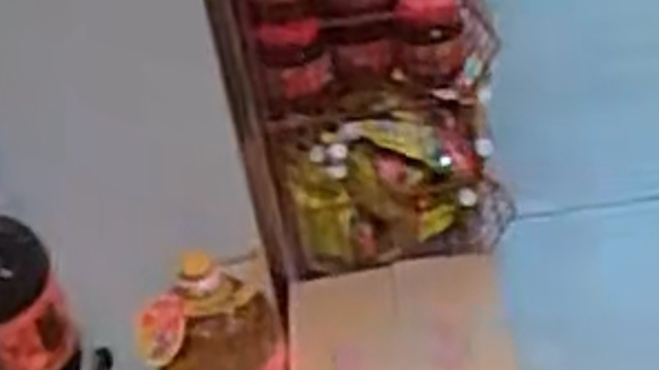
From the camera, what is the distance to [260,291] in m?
1.705

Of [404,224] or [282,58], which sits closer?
[282,58]

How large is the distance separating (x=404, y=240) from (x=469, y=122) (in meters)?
0.180

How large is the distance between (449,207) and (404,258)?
102mm

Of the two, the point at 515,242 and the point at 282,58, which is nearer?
the point at 282,58

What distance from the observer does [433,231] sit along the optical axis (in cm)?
183.1

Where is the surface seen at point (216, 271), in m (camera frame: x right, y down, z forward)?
(-0.133, 0.103, 1.653)

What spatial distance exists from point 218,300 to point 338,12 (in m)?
0.358

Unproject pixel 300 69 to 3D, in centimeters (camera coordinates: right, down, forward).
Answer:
(-3.4, -13.7, 164.8)

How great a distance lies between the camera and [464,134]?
1.795 m

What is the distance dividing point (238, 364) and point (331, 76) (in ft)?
1.192

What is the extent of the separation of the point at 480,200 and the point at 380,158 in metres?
0.159

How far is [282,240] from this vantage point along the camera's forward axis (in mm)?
1816

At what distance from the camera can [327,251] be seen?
1837mm

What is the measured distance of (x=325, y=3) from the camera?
5.164ft

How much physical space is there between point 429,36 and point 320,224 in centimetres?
31.5

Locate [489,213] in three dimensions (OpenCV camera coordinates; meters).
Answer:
(0.212, 0.038, 1.824)

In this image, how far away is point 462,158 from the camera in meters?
1.794

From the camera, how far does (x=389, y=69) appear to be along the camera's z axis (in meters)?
1.694

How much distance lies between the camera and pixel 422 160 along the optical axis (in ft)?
5.789
